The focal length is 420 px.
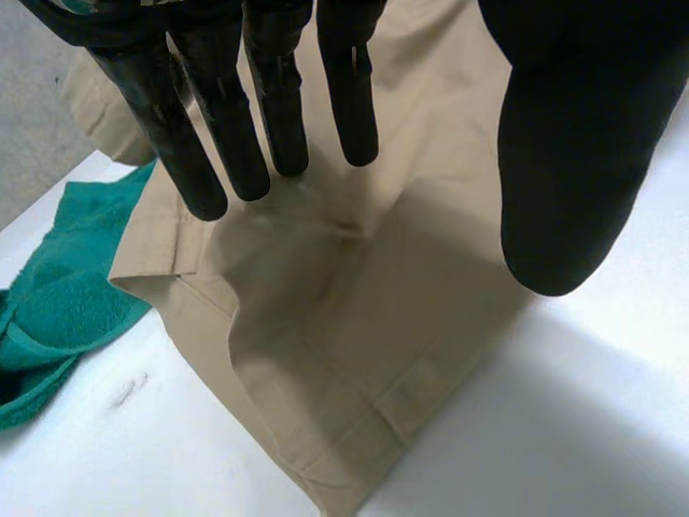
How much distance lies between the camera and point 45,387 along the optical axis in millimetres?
254

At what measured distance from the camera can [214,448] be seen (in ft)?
0.597

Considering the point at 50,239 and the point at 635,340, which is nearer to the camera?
the point at 635,340

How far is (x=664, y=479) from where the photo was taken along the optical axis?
0.120 meters

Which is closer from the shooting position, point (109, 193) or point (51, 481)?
point (51, 481)

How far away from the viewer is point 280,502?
0.511ft

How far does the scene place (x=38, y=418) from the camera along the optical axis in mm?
252

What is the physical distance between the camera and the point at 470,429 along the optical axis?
0.470ft

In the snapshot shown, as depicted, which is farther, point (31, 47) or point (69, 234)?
point (31, 47)

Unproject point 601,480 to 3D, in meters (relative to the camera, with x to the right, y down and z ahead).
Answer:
(0.076, 0.065, 0.124)

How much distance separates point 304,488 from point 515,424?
7.8 centimetres

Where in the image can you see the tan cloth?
[355, 302]

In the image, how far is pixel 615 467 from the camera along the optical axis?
4.90 inches

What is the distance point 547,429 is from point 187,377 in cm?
16.6

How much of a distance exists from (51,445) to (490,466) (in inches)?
9.15

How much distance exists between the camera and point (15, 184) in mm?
630

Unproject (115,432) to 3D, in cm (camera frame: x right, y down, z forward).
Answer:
(-11.8, 8.7, 21.4)

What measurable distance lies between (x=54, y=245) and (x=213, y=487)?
0.286 m

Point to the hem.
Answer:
(404, 415)
